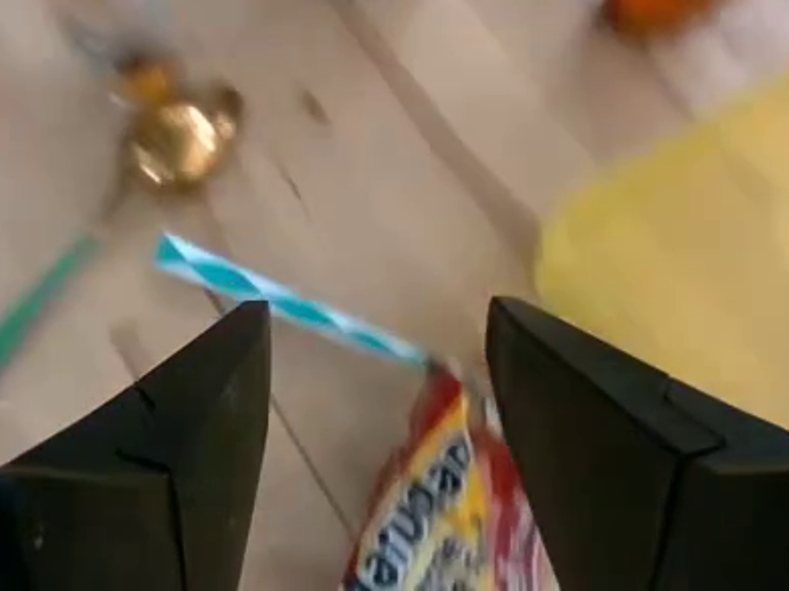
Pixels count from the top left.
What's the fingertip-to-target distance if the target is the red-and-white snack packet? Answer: 12.3 centimetres.
